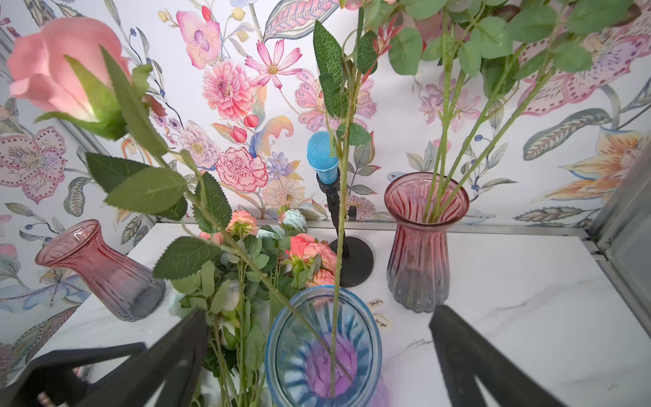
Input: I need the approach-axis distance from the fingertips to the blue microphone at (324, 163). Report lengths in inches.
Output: 9.0 in along the approach axis.
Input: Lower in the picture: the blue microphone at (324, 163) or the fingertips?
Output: In the picture, the fingertips appear lower than the blue microphone at (324, 163).
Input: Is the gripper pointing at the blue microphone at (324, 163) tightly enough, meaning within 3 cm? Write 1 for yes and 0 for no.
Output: 1
